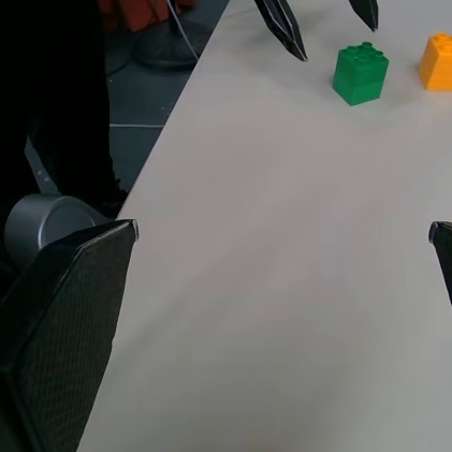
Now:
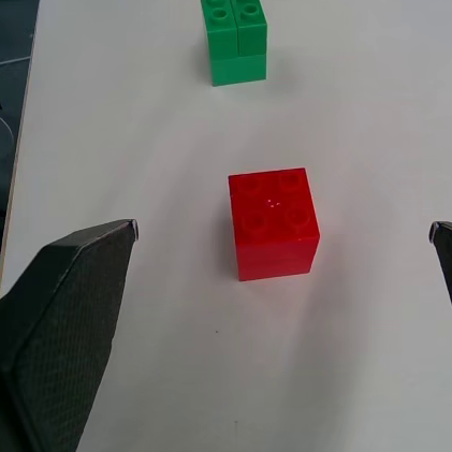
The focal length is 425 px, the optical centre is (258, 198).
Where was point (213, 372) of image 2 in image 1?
out of view
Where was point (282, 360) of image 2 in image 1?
out of view
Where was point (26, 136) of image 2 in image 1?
hidden
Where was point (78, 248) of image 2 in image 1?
on the gripper
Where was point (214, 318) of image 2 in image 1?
out of view
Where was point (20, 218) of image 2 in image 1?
hidden
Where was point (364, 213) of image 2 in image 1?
out of view
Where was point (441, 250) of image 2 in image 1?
on the gripper
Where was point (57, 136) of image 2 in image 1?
hidden
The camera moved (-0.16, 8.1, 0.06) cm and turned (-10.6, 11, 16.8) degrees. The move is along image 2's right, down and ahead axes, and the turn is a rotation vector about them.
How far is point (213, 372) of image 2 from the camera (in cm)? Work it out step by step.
Same point in image 1: out of view, so can't triangulate
Depth by eye: about 16.3 cm
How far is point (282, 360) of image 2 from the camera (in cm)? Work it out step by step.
Same point in image 1: out of view, so can't triangulate
Depth by eye: about 16.5 cm
